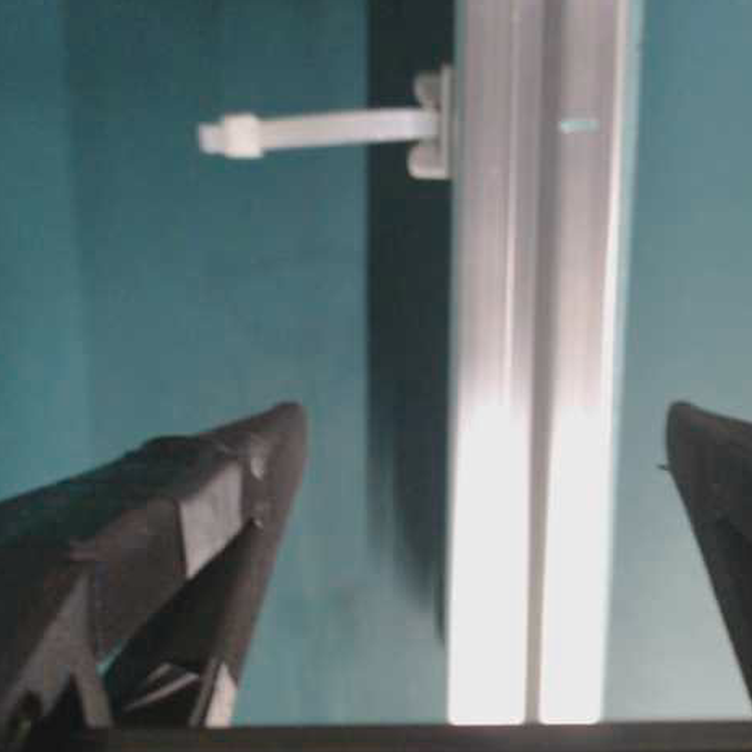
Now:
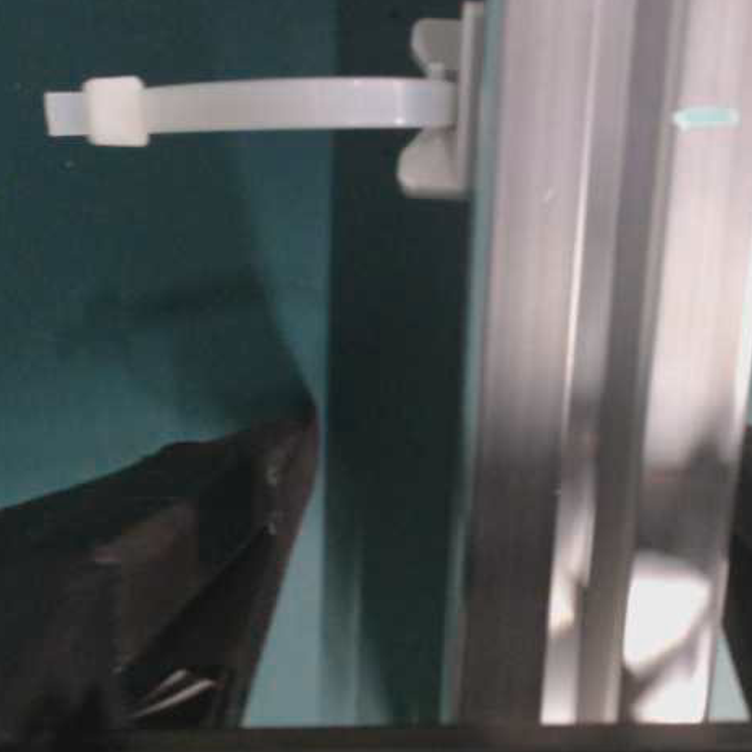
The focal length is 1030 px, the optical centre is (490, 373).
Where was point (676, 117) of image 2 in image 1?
[562, 125]
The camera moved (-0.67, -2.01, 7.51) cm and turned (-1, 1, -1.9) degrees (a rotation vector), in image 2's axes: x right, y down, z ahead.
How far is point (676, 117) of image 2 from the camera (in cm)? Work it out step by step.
In image 1: (562, 125)
Lens distortion: small
Without the rotation = (562, 125) rotated by (1, -1, 1.9) degrees = (553, 108)
Disparity in x = 553 − 676 = -123 px
Pixels from centre = 553 − 490 = 63 px
Depth = (focal length × move right − pixels from centre × move ahead) / disparity = (1030 × (-0.67) − 63 × 7.51) / (-123) = (-690.1 − 473.13) / (-123) = -1163.23 / (-123) = 9.5 cm
